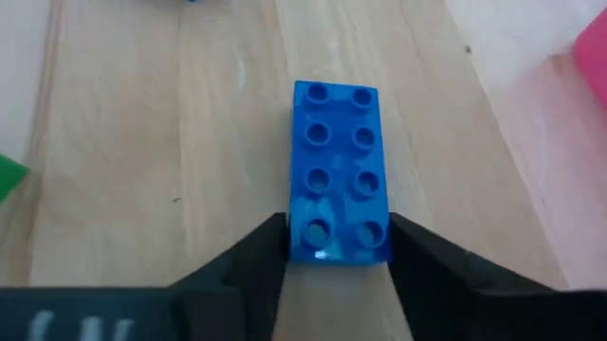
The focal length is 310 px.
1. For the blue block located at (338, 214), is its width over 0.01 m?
Yes
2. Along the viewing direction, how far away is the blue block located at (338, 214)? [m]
0.09 m
